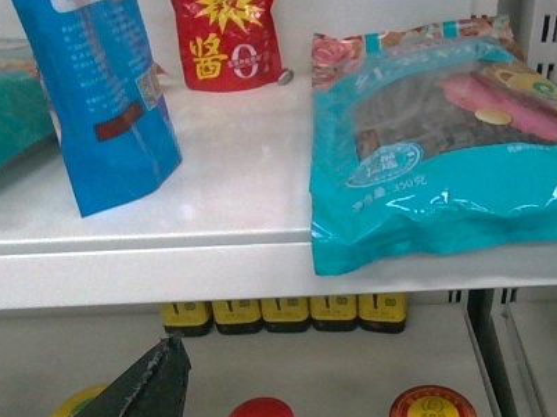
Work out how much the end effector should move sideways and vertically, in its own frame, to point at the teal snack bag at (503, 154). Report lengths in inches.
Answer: right by 2.5 inches, down by 1.4 inches
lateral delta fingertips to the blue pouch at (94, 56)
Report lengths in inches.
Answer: left by 5.7 inches
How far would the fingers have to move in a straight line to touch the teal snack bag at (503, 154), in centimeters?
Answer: 19.8 centimeters
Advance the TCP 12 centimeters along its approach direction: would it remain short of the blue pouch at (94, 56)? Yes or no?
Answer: yes
